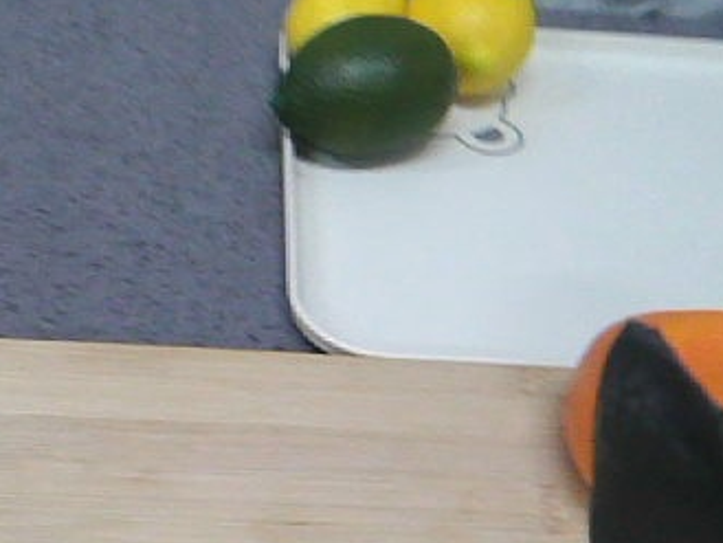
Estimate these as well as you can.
Q1. Which is farther out, the point at (7, 104) or the point at (89, 315)?
A1. The point at (7, 104) is the more distant one.

Q2. how far apart the point at (249, 370) and the point at (7, 104)
[inches]
A2. That's roughly 8.9 inches.

Q3. The point at (132, 372) is how far from the camera? [inches]
A3. The camera is 14.8 inches from the point at (132, 372).

Q4. For this image, is the camera closer to the point at (45, 315) or not, when compared with the point at (445, 517)? Answer yes or no.
A4. No

Q5. Let me check the distance from the point at (445, 517) to the point at (45, 315). [inches]
A5. It's about 6.7 inches.

Q6. What is the distance between the camera and the point at (245, 519)? [inches]
A6. Depth: 13.4 inches.

